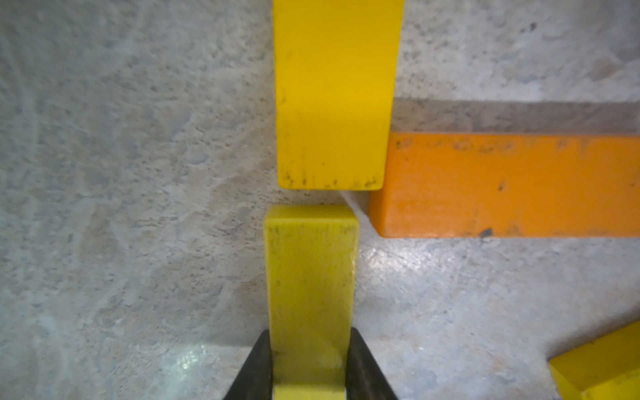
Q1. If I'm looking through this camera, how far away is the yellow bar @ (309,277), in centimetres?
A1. Roughly 7.0 cm

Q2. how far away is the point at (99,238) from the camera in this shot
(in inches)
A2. Roughly 3.0 in

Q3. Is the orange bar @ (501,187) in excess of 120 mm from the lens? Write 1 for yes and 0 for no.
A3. 0

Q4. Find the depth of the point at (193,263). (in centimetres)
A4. Roughly 8.1 cm

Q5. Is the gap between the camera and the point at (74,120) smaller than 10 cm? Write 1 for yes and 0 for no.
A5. 1

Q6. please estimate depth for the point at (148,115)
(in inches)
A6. Roughly 2.6 in

